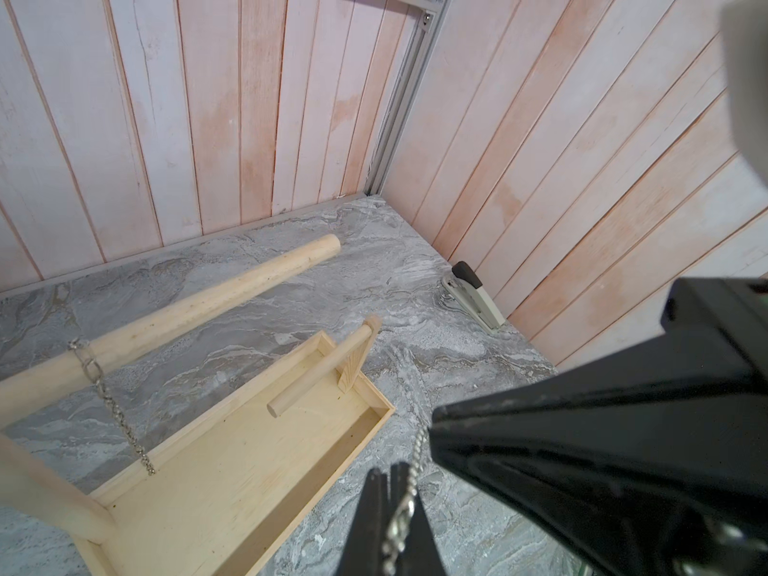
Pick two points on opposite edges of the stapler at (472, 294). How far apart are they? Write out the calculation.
Real size ≈ 14.1 cm
Edge pixels: (451, 270), (500, 326)
Size in the image = √((500 - 451)² + (326 - 270)²) = 74 px
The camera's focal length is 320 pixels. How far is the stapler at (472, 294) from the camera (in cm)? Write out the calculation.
Distance = focal length · real size / size in the image = 320 · 14.1 / 74 = 61.0 cm
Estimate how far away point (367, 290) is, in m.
0.593
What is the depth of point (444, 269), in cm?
71.3
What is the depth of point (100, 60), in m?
0.331
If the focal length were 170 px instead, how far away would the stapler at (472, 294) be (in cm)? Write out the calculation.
Distance = focal length · real size / size in the image = 170 · 14.1 / 74 = 32.4 cm
